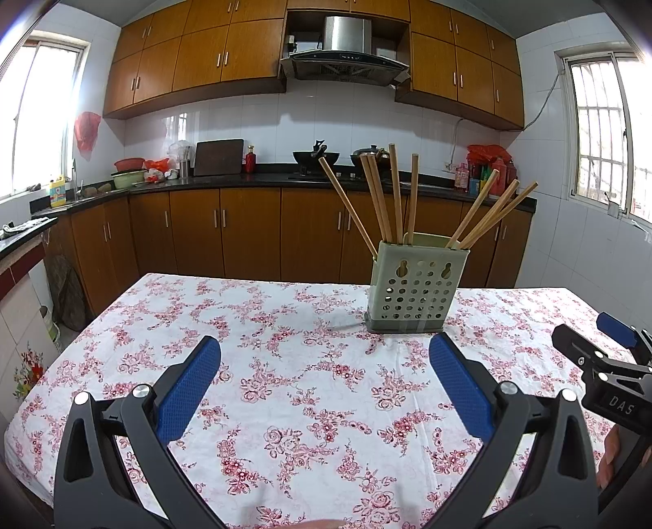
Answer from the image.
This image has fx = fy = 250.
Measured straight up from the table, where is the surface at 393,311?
38 mm.
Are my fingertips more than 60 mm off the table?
Yes.
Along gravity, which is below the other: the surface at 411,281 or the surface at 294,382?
The surface at 294,382.
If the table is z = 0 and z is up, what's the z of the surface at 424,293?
69 mm.
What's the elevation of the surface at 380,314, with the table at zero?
32 mm.
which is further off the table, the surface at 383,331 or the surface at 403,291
The surface at 403,291.
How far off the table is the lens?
230 mm.
